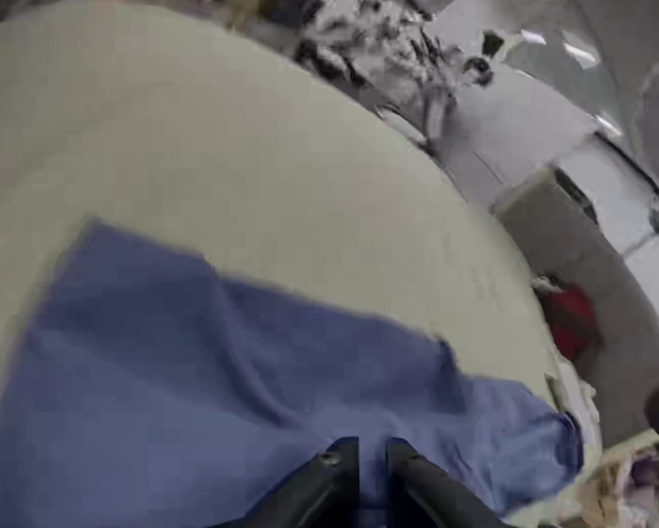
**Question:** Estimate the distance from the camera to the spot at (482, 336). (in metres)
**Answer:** 0.314 m

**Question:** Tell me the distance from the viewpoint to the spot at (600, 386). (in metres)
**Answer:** 0.551 m

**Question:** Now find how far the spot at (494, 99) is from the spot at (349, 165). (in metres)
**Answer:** 3.524 m

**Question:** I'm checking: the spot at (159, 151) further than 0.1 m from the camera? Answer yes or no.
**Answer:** yes

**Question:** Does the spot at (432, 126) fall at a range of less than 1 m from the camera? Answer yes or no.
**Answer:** no

